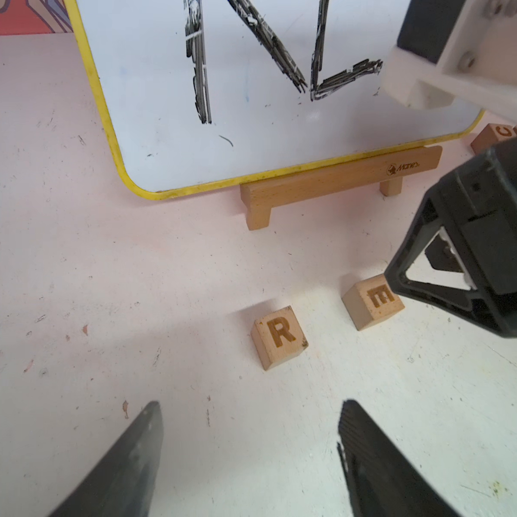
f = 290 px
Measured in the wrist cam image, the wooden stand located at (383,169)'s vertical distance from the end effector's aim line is 4cm up.
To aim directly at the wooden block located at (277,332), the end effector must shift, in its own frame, down.
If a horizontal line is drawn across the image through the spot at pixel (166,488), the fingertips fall above it.
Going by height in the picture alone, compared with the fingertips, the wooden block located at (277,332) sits higher.
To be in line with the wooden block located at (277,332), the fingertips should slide 2cm to the right.
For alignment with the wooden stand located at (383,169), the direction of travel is right.
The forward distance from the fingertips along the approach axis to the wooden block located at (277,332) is 9cm.
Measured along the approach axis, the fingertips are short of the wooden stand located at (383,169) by 19cm.
